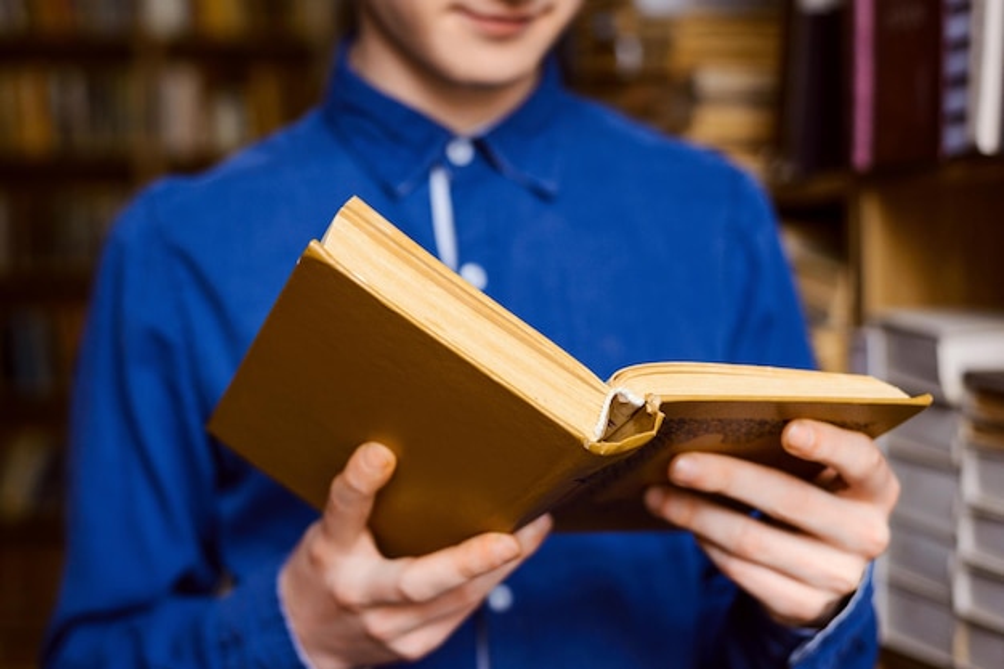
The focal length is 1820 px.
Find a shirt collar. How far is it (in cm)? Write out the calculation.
Location: (425, 140)
Opposite edges: (326, 121), (554, 146)
Size in pixels = √((554 - 326)² + (146 - 121)²) = 229 px
Real size ≈ 12.2 cm
Depth = focal length · real size / size in pixels = 1820 · 12.2 / 229 = 97.0 cm
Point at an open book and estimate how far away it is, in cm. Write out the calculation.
Location: (491, 398)
Opposite edges: (241, 366), (914, 411)
Size in pixels = √((914 - 241)² + (411 - 366)²) = 675 px
Real size ≈ 26.6 cm
Depth = focal length · real size / size in pixels = 1820 · 26.6 / 675 = 71.7 cm
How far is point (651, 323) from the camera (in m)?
0.948
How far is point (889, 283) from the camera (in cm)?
112.2
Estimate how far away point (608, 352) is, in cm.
93.4
